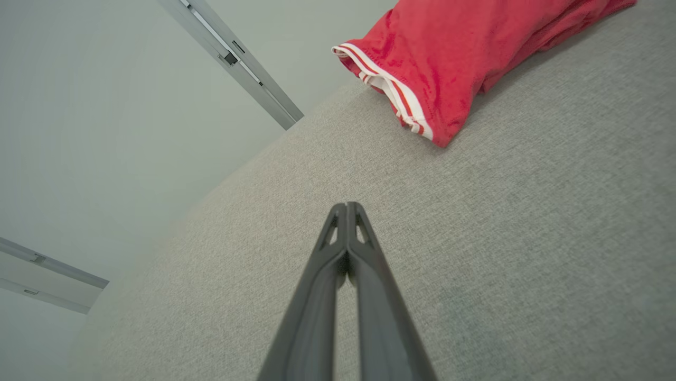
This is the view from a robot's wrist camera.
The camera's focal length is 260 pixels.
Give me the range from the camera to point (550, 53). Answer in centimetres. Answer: In camera coordinates, point (550, 53) has a depth of 19.9 centimetres.
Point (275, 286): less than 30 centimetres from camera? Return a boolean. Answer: true
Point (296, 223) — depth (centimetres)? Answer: In camera coordinates, point (296, 223) has a depth of 25.2 centimetres.
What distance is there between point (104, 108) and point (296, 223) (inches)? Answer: The straight-line distance between point (104, 108) and point (296, 223) is 29.1 inches.
